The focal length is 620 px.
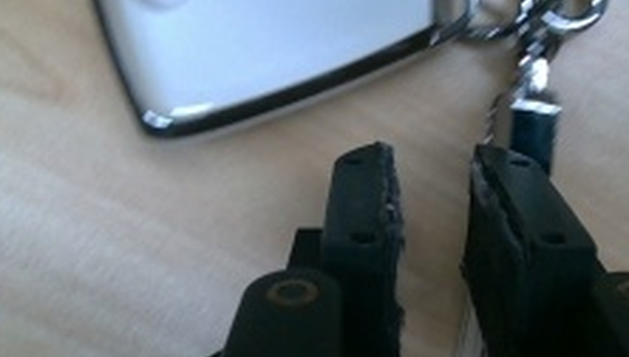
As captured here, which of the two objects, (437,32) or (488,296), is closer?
(488,296)

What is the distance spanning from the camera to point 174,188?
121mm

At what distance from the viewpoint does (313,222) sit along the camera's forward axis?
0.12 meters

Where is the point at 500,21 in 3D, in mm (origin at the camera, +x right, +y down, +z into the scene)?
(37, -31, 118)

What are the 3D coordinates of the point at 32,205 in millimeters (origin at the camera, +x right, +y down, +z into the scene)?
(-53, 5, 122)

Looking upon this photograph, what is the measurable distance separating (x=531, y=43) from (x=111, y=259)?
0.09 meters

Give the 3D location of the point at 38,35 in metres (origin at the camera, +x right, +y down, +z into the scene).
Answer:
(-0.052, -0.027, 0.122)

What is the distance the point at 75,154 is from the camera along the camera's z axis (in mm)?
122

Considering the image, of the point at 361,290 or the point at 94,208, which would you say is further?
the point at 94,208

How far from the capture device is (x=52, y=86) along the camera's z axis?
4.80 inches

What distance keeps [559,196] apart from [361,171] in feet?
0.09

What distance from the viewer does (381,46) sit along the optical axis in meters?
0.11

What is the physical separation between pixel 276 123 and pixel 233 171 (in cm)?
1.2

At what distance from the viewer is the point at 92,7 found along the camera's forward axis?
12.1cm

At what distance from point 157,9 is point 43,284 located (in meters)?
0.06

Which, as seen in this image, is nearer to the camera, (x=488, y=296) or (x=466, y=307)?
(x=488, y=296)

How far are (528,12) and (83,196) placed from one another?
9.3 cm

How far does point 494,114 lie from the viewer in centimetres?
11.8

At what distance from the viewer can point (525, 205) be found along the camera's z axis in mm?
79

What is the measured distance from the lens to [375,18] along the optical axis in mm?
110

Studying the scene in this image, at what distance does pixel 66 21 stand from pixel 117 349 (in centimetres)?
6.3
